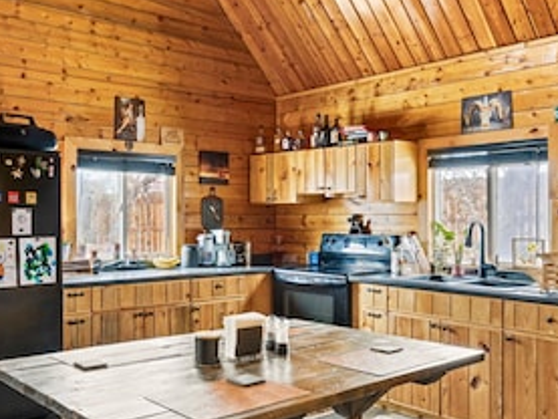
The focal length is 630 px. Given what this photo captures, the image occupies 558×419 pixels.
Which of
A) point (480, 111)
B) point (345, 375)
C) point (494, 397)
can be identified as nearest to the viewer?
point (345, 375)

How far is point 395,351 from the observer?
9.15 ft

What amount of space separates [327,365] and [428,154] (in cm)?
310

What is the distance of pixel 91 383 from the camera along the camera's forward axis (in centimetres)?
220

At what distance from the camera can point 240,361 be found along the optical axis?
8.34 ft

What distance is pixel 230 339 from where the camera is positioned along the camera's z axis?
8.45 ft

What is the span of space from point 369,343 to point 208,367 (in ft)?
2.74

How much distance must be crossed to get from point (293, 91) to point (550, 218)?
2790 millimetres

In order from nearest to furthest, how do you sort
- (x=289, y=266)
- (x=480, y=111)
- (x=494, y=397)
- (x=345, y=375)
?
(x=345, y=375)
(x=494, y=397)
(x=480, y=111)
(x=289, y=266)

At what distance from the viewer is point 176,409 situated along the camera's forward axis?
1937 mm

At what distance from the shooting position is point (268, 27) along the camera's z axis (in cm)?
584

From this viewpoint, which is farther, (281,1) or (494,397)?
(281,1)

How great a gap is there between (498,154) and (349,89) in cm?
157

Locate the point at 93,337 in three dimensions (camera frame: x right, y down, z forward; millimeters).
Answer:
(-1333, 914, 4416)

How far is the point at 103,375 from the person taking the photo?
231cm

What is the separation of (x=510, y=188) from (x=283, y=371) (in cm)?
309

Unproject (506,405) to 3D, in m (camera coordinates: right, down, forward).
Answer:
(1.39, 1.21, 4.01)

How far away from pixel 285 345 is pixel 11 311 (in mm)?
2131

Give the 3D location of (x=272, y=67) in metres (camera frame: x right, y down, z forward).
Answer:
(-0.08, -1.40, 6.21)

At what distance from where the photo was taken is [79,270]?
16.1 feet

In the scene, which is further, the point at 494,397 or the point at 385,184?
the point at 385,184

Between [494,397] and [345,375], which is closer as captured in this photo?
[345,375]

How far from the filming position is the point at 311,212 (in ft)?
20.0
